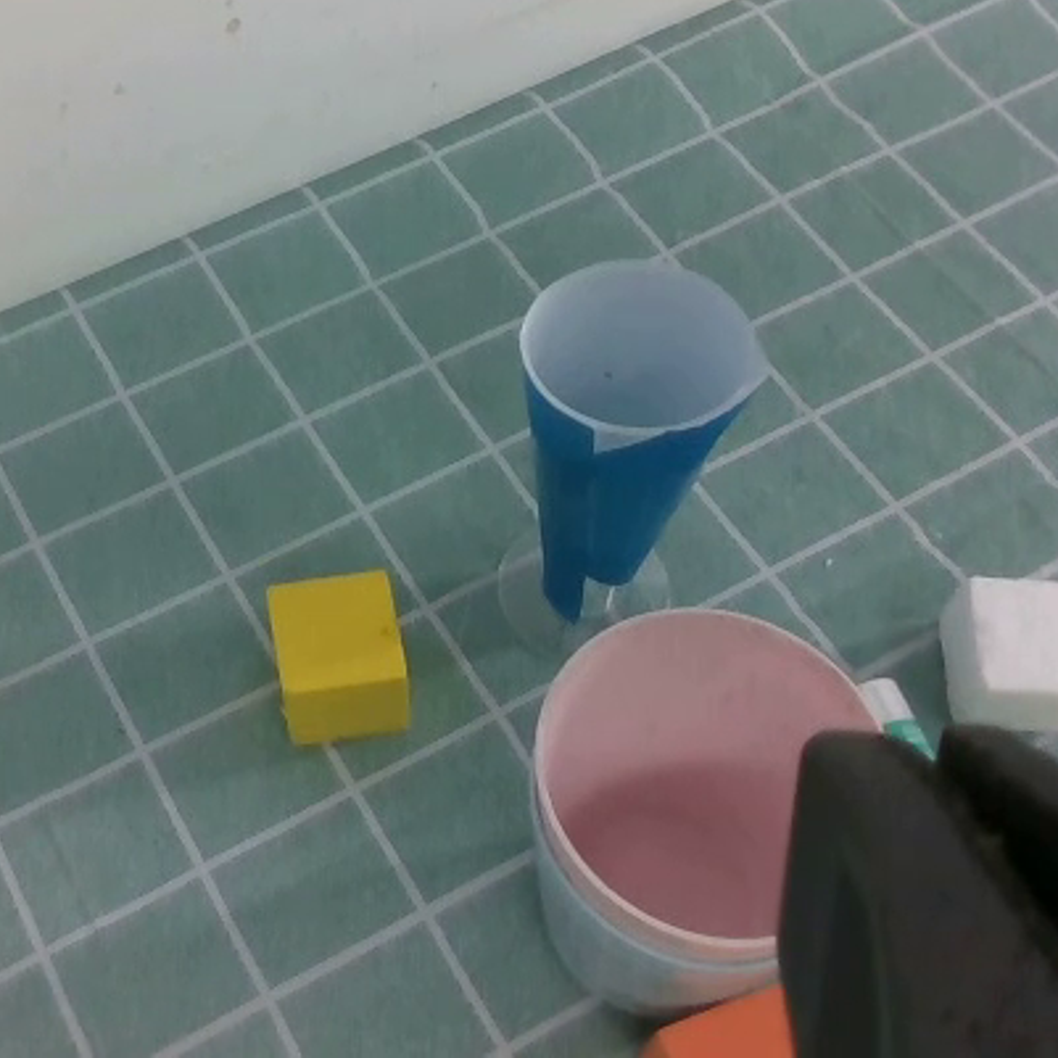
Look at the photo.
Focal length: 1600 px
Passing an item from the spot of the light blue cup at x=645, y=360 to the spot of the yellow block at x=333, y=623, which image direction does it move: right or left?
Left
If I tell a helper to swap the yellow block at x=333, y=623 with the light blue cup, in which direction would they carry the light blue cup across the image, left or right?
Left
